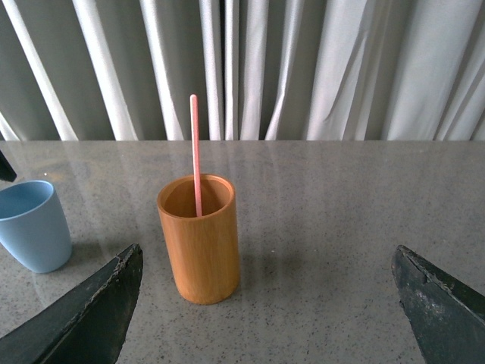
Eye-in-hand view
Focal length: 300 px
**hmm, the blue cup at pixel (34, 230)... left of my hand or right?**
left

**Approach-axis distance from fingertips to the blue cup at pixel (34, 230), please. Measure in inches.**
7.7

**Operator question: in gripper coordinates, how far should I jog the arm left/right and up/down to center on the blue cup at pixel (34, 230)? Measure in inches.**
left by 9.8, down by 5.9

